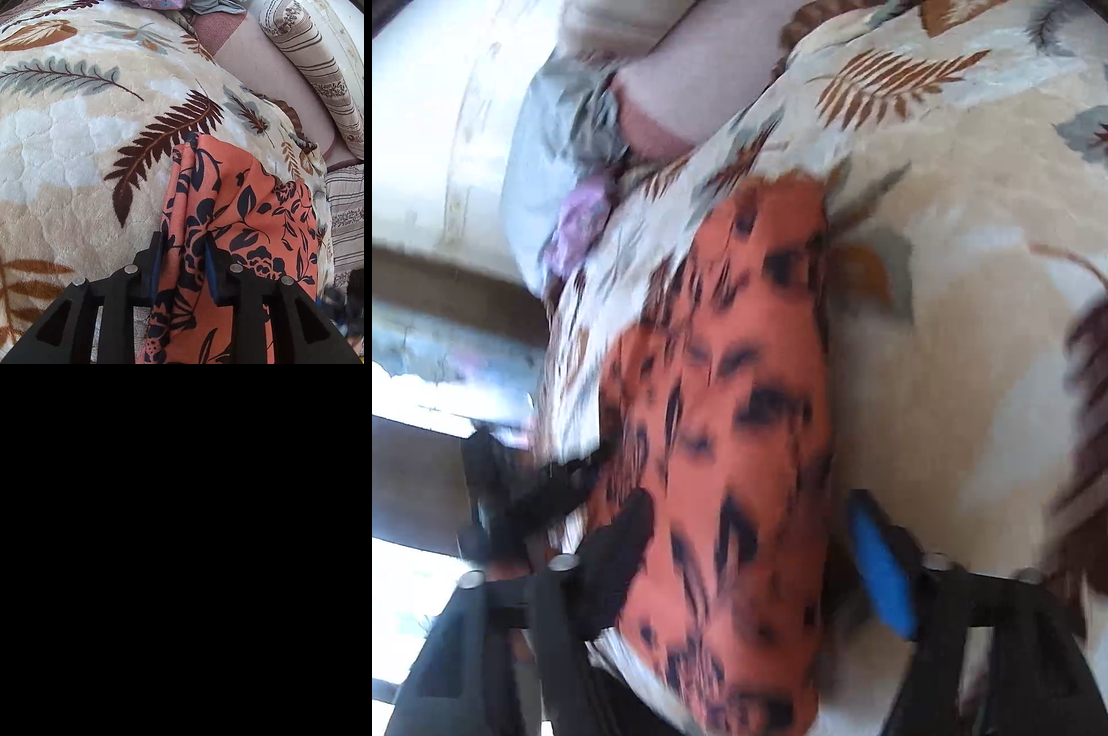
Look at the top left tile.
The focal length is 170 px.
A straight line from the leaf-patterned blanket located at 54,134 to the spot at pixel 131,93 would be 9 cm long.
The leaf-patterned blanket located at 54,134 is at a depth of 10 cm.
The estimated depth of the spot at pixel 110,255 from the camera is 10 cm.
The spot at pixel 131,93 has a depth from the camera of 15 cm.
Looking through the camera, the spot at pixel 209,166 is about 12 cm away.
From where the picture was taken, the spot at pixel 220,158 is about 13 cm away.
